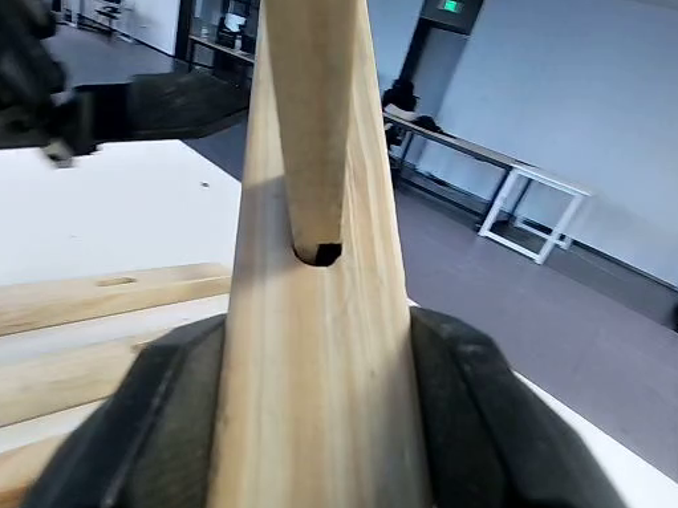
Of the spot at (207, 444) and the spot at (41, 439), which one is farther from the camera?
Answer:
The spot at (41, 439).
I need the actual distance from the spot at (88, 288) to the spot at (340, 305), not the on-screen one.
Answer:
30.7 centimeters.
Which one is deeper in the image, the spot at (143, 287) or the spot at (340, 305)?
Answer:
The spot at (143, 287).
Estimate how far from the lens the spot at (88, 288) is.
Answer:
32.2 centimeters.
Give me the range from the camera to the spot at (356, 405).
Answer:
8.1 centimeters.
